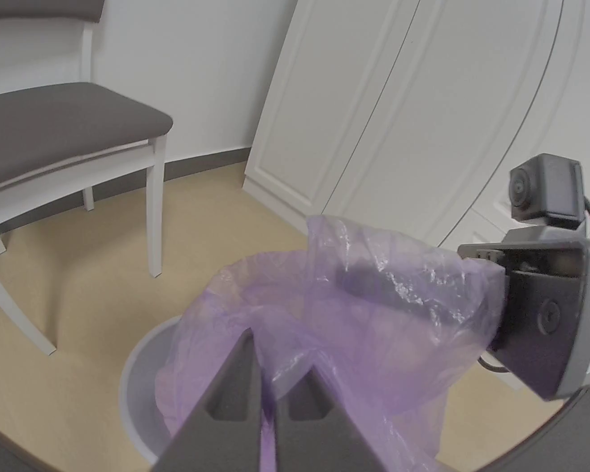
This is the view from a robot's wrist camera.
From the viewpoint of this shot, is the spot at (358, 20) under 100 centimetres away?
yep

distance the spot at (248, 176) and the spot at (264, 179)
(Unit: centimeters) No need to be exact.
About 10 centimetres apart.

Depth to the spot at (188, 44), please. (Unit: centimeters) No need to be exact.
Its depth is about 57 centimetres.

